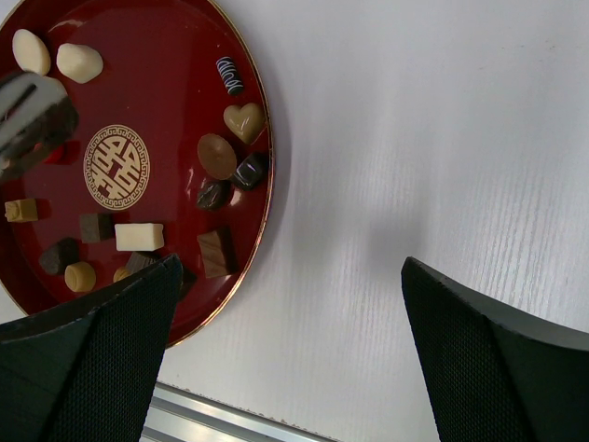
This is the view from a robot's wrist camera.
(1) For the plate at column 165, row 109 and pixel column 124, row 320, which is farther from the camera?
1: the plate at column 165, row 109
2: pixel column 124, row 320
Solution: 1
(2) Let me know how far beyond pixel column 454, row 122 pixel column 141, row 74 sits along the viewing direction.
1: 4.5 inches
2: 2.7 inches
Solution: 2
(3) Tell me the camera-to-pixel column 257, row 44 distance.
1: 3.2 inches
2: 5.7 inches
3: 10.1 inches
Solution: 3
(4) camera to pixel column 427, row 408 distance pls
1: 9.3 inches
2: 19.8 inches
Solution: 1
